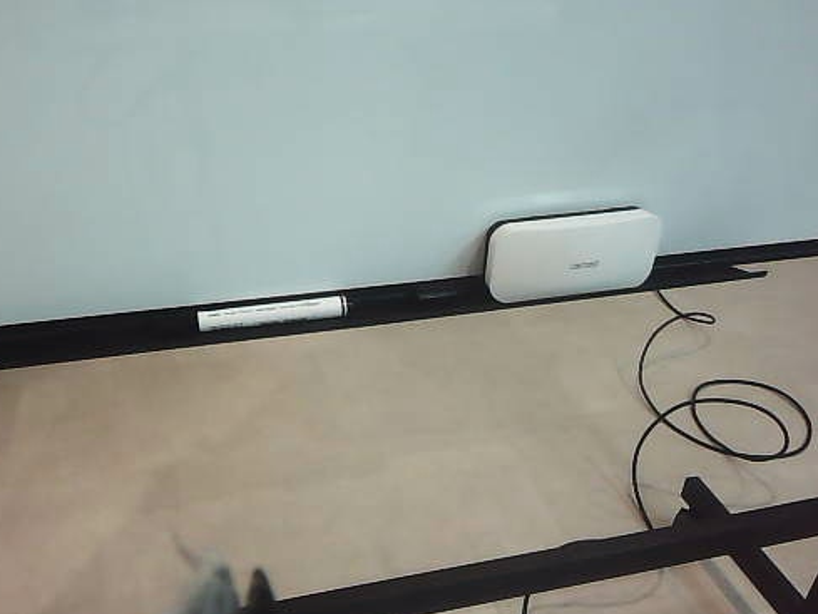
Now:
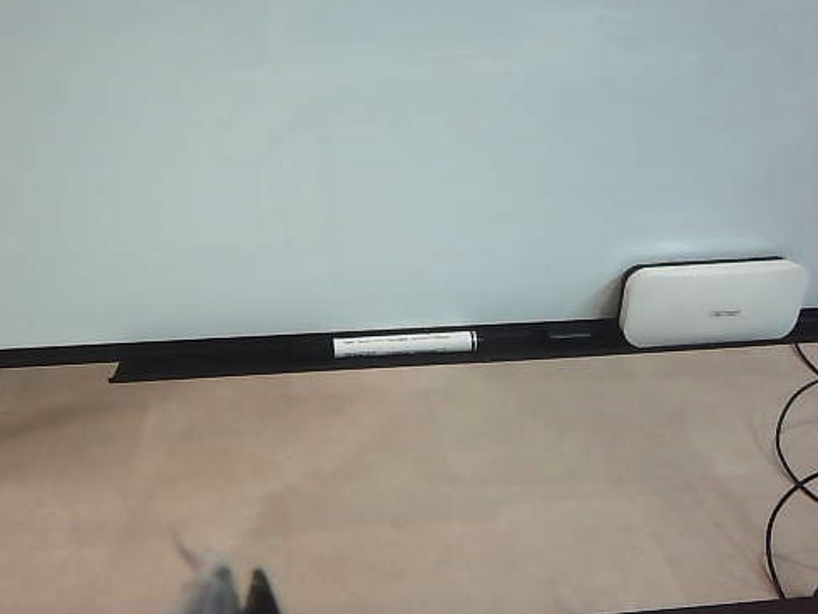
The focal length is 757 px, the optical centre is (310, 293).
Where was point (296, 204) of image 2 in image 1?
[145, 169]
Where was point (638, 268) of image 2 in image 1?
[500, 224]
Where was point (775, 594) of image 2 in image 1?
[642, 522]
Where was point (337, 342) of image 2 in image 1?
[201, 315]
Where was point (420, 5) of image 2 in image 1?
out of view
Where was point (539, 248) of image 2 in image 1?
[404, 207]
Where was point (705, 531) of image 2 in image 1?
[577, 467]
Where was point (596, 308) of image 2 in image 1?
[462, 266]
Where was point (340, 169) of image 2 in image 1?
[190, 130]
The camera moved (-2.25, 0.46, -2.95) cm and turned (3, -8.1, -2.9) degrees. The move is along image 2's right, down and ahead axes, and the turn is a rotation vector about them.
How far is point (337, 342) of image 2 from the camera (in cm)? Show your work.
Match in image 1: (201, 315)
Lens distortion: small
Corrected for the turn = (201, 315) rotated by (-3, 8.1, 2.9) degrees = (307, 352)
Disparity in x = 307 − 337 = -30 px
Pixels from centre = 307 − 310 = -3 px
Depth = (focal length × move right − pixels from centre × move ahead) ÷ disparity = (757 × (-2.25) − (-3) × (-2.95)) ÷ (-30) = (-1703.25 − 8.85) ÷ (-30) = -1712.1 ÷ (-30) = 57.1 cm
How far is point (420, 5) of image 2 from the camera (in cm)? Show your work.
Match in image 1: out of view, so can't triangulate
Depth by eye ≈ 47.2 cm
